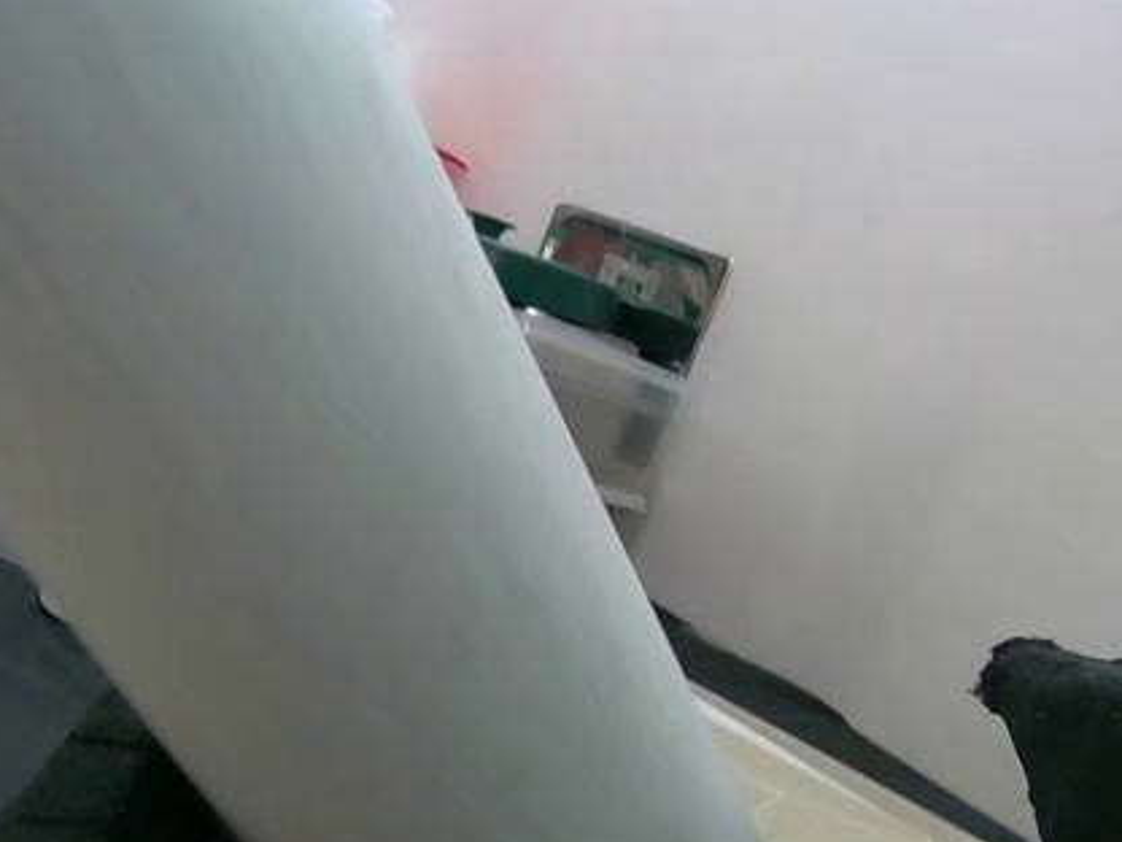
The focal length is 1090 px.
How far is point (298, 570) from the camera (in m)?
0.06
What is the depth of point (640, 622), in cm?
7.1
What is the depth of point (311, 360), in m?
0.06
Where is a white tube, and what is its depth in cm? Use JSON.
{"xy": [87, 141], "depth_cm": 5.6}
